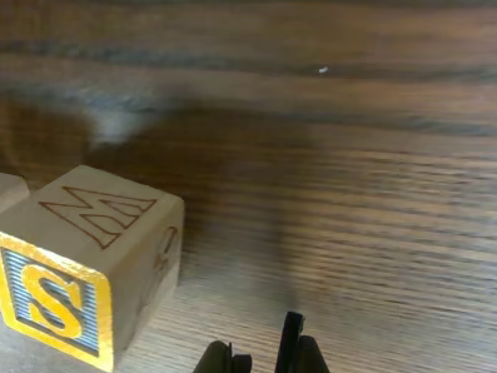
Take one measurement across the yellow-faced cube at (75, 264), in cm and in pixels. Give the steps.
Actual size ~ 4.1 cm
Opposite edges: (41, 341), (115, 176)
Size in pixels = sqrt((115 - 41)**2 + (341 - 176)**2) = 181 px
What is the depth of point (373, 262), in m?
0.086
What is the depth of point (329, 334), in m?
0.100
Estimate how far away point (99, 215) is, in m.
0.085
